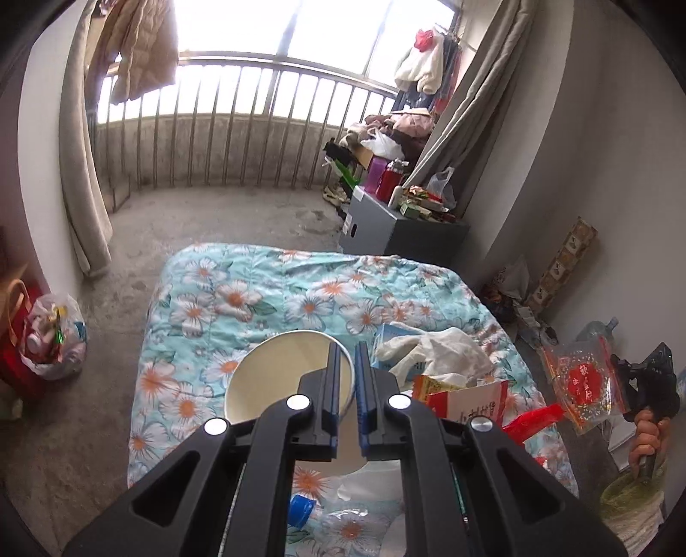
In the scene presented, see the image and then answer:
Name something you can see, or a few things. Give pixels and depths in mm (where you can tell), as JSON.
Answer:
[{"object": "blue bottle cap", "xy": [302, 508], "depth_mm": 155}, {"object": "floral quilt", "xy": [266, 300], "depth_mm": 361}, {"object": "blue box", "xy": [388, 334], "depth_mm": 336}, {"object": "white paper cup", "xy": [275, 381]}, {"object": "red-and-white packet", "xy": [467, 401], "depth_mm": 217}]

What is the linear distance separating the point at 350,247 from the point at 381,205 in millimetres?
318

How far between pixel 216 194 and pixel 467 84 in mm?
1822

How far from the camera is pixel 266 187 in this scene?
6.598 ft

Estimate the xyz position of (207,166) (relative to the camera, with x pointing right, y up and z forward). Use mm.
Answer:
(-1061, 967, 1716)

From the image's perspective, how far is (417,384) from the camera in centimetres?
22.5

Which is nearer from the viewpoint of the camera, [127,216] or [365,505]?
[365,505]

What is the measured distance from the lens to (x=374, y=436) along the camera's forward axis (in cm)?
7.1

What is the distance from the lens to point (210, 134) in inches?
61.30

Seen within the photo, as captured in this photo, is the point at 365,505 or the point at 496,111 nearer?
the point at 365,505

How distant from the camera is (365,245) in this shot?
1.229 m

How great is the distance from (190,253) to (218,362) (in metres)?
0.216

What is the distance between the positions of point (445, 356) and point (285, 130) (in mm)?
2067

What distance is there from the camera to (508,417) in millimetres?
300

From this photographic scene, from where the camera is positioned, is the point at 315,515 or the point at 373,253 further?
the point at 373,253

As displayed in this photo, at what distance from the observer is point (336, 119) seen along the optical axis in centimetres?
185.2

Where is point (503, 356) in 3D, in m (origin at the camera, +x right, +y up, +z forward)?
(0.284, -0.119, 0.393)

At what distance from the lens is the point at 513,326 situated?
1292mm
